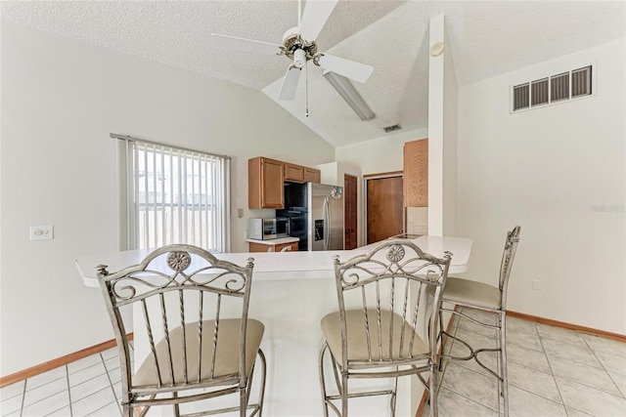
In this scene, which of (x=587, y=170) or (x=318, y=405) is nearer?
(x=318, y=405)

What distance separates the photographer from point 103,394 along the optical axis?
1686mm

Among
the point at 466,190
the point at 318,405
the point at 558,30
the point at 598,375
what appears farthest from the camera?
the point at 466,190

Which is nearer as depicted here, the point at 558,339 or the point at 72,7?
the point at 72,7

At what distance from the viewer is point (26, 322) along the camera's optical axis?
1.88 metres

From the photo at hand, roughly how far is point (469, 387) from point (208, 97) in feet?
12.6

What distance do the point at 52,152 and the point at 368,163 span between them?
4244 millimetres

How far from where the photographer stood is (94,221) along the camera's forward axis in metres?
2.19

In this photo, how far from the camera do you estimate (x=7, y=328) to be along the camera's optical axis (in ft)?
5.94

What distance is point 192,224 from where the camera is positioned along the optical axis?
2783mm

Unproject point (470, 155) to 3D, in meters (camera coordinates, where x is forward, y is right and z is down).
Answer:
(3.04, 2.03, -0.68)

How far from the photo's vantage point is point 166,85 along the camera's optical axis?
2.65m

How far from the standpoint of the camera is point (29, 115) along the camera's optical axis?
1.90 m

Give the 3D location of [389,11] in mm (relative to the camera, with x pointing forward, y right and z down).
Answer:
(2182, 707, -1820)

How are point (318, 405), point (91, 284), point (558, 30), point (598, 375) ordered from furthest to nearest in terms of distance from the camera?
point (558, 30), point (598, 375), point (318, 405), point (91, 284)

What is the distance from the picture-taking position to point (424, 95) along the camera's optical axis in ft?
10.7

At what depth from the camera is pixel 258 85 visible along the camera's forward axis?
3377 millimetres

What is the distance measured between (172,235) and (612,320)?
455cm

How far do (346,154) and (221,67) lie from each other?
112 inches

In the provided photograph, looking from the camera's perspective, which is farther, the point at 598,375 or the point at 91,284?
the point at 598,375

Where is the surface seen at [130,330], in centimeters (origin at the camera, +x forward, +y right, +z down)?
(241, -186, 125)

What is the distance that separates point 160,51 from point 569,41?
161 inches

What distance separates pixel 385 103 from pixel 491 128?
1.38 meters
